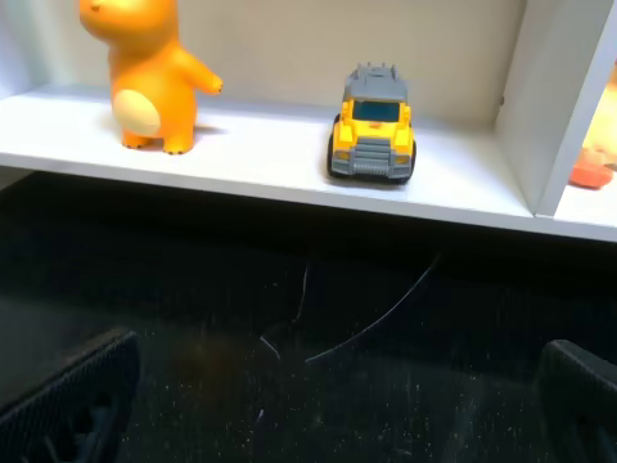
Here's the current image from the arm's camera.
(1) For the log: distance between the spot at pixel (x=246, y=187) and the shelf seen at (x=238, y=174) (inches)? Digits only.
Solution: 0.6
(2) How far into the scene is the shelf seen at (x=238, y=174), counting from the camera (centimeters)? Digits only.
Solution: 32.1
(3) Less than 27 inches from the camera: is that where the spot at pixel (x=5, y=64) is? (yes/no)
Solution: yes
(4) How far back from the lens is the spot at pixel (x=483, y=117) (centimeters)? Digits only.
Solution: 44.2
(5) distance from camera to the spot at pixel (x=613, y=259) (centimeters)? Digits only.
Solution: 38.6
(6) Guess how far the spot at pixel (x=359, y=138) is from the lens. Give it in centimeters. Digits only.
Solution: 28.3
